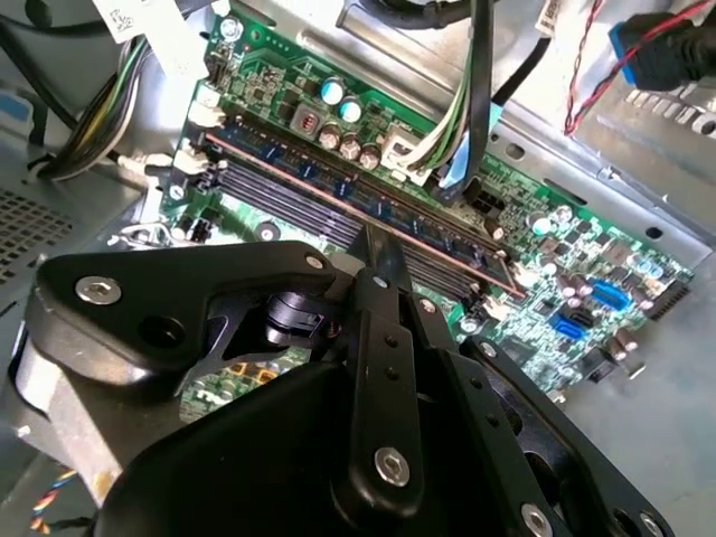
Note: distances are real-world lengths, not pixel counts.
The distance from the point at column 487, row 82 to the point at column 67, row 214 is 162 millimeters.
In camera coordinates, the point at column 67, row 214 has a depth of 174 millimeters.
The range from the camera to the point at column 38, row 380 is 68 millimeters.
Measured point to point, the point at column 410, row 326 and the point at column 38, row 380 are 79 millimeters apart.
